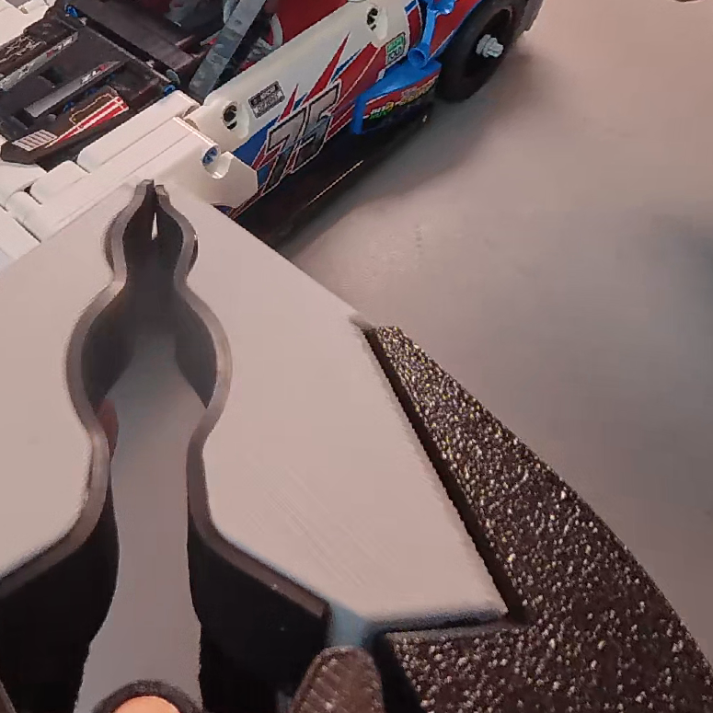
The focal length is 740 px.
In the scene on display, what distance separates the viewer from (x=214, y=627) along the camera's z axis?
82 mm

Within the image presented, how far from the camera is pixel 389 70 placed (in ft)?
0.82

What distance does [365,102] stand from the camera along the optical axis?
0.24 metres

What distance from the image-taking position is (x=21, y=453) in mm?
74

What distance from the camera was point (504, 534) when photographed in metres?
0.08

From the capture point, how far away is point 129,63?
0.20m

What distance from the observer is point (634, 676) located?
71 mm

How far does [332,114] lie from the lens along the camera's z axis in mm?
237
